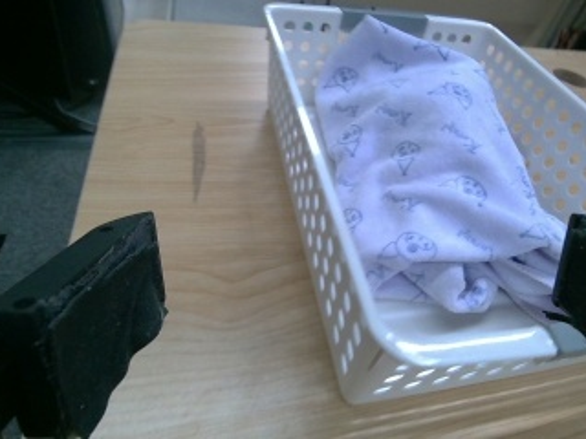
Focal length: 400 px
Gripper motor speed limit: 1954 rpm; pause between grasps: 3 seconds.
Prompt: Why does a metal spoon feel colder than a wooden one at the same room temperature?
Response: Metal conducts heat away from your hand faster than wood does.

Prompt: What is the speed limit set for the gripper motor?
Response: The gripper motor speed limit is 1954 rpm.

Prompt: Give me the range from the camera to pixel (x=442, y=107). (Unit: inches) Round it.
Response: 10 inches

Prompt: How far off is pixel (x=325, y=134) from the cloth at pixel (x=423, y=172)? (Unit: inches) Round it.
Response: 4 inches

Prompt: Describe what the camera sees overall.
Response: A white plastic basket with holes in its sides sits on a light wooden surface, holding a pale purple cloth printed with small drawings. Black gripper fingers show at the left and right edges of the view. A dark area of floor is visible at the far left.

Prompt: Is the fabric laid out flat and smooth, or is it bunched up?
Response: Loosely folded and bunched up

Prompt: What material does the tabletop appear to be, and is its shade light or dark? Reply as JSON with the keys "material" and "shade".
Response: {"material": "wood", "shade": "light"}

